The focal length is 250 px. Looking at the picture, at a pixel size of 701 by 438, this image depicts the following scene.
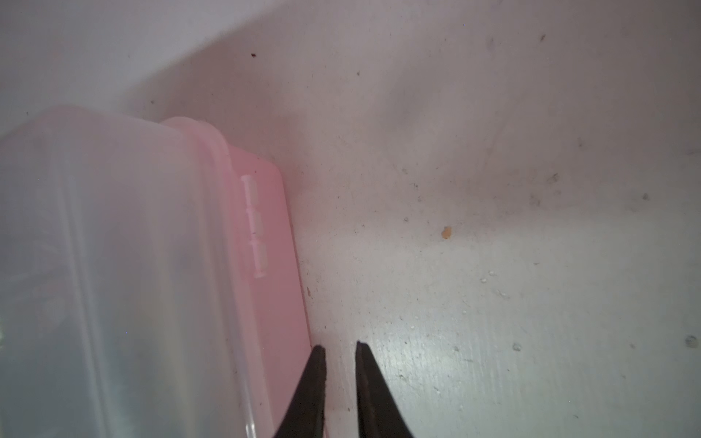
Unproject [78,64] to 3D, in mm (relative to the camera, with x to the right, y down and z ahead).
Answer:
(-287, -161, 272)

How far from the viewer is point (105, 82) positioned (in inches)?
10.18

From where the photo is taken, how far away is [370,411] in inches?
2.46

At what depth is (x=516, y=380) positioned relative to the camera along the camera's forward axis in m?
0.15

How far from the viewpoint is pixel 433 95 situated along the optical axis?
158 millimetres

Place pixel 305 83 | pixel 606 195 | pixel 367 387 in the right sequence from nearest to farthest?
pixel 367 387 → pixel 606 195 → pixel 305 83

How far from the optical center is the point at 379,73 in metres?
0.17

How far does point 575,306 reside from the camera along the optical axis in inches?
5.51

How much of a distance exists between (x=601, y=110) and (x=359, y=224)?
147mm

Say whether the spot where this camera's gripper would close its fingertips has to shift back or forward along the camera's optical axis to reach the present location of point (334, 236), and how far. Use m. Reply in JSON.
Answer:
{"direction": "forward", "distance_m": 0.090}

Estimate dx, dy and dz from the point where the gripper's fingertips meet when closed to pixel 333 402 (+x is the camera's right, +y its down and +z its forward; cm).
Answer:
(-0.2, 8.5, 9.8)

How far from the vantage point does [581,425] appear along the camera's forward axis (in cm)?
14.2

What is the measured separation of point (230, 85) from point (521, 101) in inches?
8.35

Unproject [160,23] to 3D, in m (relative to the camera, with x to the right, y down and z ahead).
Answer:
(-0.165, -0.171, 0.229)

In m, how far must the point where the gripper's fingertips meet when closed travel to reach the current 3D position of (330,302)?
0.09

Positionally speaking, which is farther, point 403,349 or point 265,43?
point 265,43

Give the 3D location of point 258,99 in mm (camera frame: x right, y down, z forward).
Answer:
(-63, -90, 199)

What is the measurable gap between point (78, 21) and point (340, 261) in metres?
0.38

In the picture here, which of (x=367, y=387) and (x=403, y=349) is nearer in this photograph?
(x=367, y=387)

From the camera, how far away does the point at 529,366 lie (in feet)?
0.49

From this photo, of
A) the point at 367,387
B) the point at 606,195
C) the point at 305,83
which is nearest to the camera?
the point at 367,387

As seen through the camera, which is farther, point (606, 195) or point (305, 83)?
point (305, 83)

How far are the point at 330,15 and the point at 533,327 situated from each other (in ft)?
0.77

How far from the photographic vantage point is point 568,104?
13.7 centimetres

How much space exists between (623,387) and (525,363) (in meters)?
0.04

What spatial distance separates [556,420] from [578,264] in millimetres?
89

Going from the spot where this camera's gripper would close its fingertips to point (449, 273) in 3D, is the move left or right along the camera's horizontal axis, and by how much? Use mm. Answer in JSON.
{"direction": "right", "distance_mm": 75}
